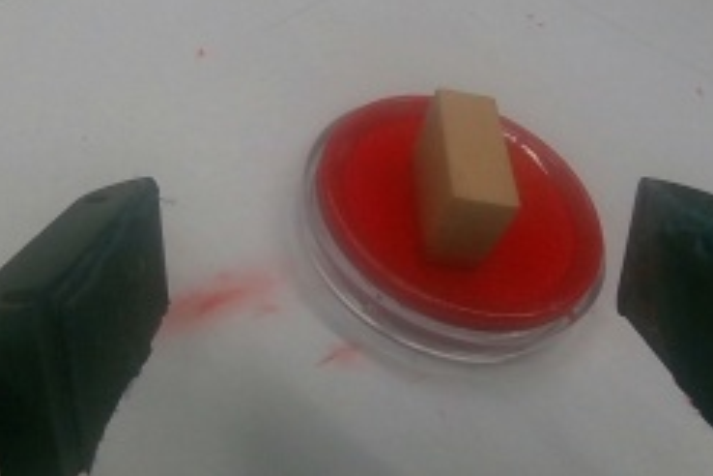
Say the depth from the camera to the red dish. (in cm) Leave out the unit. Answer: 15
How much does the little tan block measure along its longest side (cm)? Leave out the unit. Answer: 4
